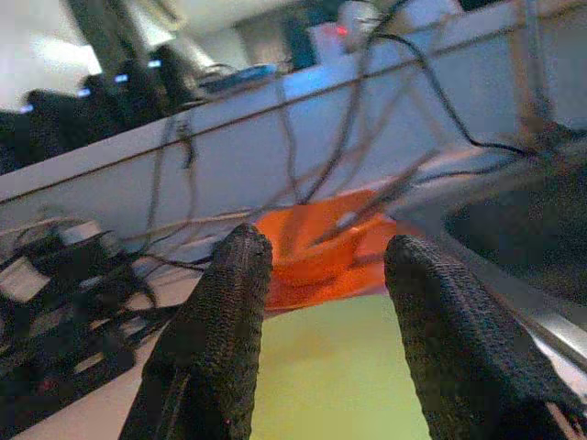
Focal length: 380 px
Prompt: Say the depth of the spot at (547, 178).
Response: Around 51.6 cm

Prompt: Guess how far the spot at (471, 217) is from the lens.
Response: Around 51.1 cm

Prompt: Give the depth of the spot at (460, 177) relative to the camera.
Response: Around 58.6 cm

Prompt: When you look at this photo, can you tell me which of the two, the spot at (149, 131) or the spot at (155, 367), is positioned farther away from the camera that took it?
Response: The spot at (149, 131)

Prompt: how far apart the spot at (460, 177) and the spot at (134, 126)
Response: Around 54.1 cm

